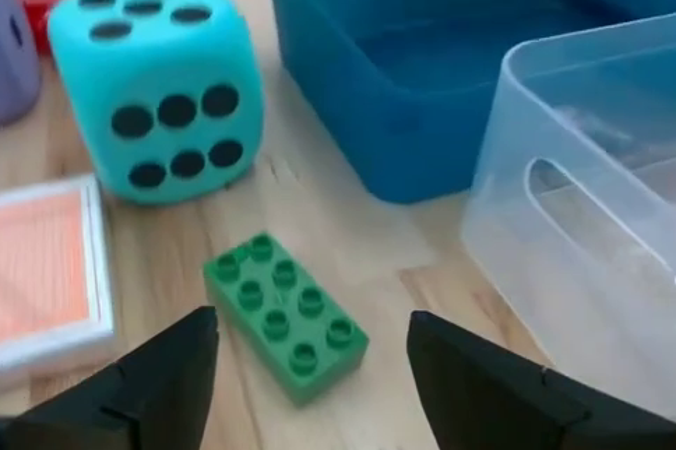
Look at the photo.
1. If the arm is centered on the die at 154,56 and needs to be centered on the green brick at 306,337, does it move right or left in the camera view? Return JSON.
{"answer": "right"}
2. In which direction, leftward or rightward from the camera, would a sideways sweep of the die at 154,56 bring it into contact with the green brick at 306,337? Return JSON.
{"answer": "rightward"}
